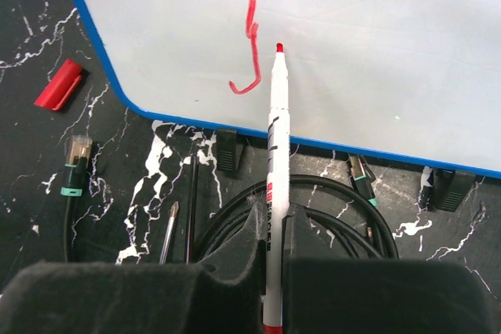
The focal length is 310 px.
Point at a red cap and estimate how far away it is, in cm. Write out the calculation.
Position in the image: (51, 100)
Opposite edges: (45, 108), (77, 64)
Span in pixels = √((77 − 45)² + (108 − 64)²) = 54 px
True span ≈ 4.0 cm
Distance from the camera = focal length × true span ÷ span in pixels = 310 × 4.0 ÷ 54 = 23.0 cm
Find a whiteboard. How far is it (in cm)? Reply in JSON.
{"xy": [451, 84], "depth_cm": 16.0}
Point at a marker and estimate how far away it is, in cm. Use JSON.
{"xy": [278, 131], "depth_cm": 13.6}
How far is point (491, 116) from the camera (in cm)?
17.3
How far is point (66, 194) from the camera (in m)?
0.218
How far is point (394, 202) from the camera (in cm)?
22.3
